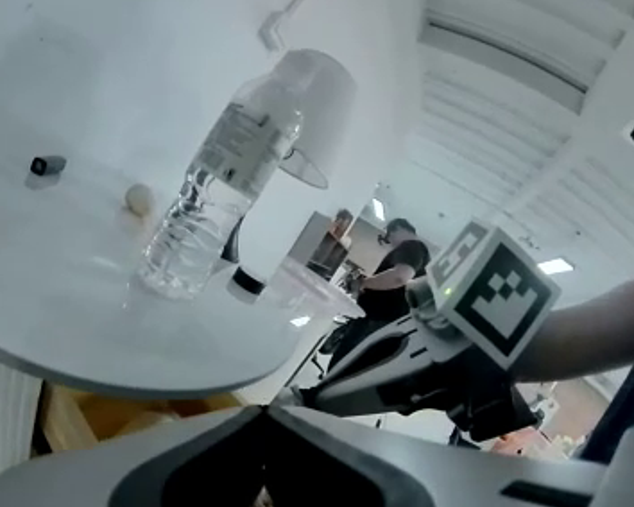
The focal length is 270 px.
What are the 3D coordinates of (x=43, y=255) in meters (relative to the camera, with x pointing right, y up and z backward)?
(-0.186, 0.003, -0.129)

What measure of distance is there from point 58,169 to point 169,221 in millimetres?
269

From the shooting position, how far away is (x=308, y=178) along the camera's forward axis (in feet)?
1.802

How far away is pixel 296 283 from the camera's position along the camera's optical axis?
0.663 m

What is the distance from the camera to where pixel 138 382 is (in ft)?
0.347

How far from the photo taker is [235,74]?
0.691 m

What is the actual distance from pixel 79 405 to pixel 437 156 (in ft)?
12.679

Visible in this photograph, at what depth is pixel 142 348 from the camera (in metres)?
0.129

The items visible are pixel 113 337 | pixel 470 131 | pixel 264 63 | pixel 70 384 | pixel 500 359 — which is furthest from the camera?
pixel 470 131

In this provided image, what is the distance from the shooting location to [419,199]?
15.597 ft

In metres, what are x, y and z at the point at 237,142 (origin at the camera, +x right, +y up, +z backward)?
(-0.057, 0.084, -0.188)

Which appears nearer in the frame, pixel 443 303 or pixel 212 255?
pixel 443 303

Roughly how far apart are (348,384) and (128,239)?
10.59 inches

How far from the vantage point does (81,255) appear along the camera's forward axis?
0.539 feet

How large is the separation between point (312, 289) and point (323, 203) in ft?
3.623

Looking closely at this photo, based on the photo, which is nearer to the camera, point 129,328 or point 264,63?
point 129,328

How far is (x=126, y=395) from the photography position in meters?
0.099

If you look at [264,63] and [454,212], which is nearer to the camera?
[264,63]

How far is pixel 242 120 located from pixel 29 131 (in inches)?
20.35

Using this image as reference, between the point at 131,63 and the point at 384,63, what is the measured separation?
1463 millimetres

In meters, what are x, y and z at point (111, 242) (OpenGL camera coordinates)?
(-0.201, 0.014, -0.219)

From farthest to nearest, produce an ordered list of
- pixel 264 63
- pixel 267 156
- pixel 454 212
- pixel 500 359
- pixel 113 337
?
1. pixel 454 212
2. pixel 264 63
3. pixel 267 156
4. pixel 500 359
5. pixel 113 337

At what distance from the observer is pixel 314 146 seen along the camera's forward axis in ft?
1.269
